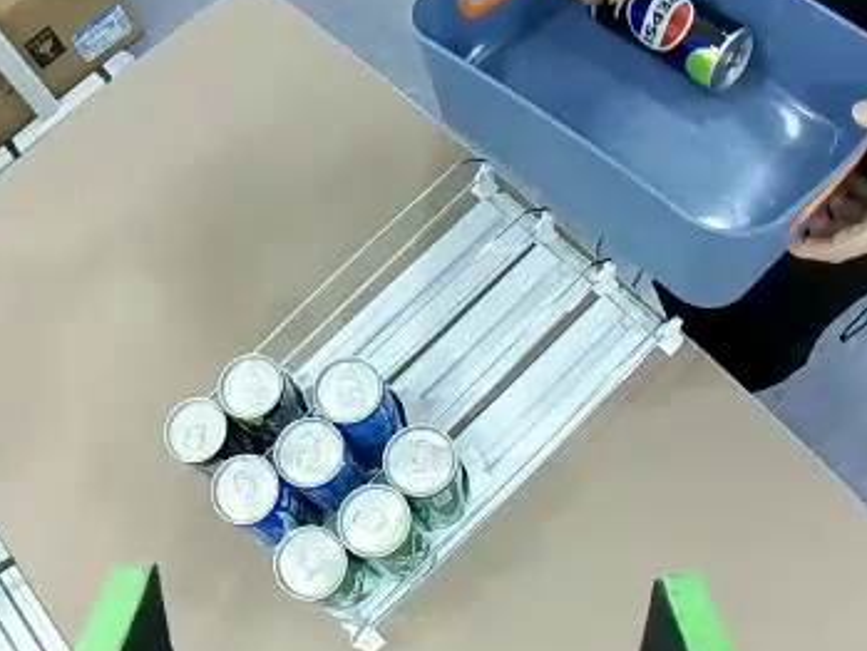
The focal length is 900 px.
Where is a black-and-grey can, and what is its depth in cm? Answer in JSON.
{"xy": [423, 465], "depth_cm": 61.3}
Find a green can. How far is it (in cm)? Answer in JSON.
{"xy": [378, 528], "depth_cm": 60.1}
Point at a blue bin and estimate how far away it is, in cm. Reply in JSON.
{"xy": [731, 167], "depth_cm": 55.8}
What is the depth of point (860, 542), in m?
0.664
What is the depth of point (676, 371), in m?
0.747
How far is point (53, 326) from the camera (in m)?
0.874
